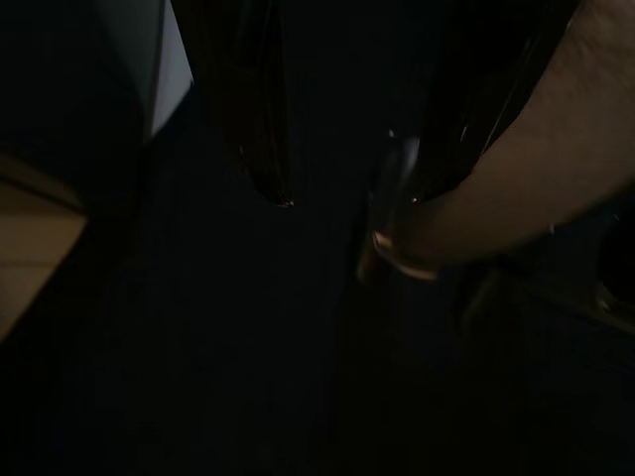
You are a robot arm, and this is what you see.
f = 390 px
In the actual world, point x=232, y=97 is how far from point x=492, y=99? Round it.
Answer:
I get 5 cm.
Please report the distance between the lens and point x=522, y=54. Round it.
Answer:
I'd say 6 cm.
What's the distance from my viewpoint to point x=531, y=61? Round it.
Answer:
It's 6 cm away.
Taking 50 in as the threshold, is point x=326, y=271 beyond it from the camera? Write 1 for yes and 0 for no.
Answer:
0
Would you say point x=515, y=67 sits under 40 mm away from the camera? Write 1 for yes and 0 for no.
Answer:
0
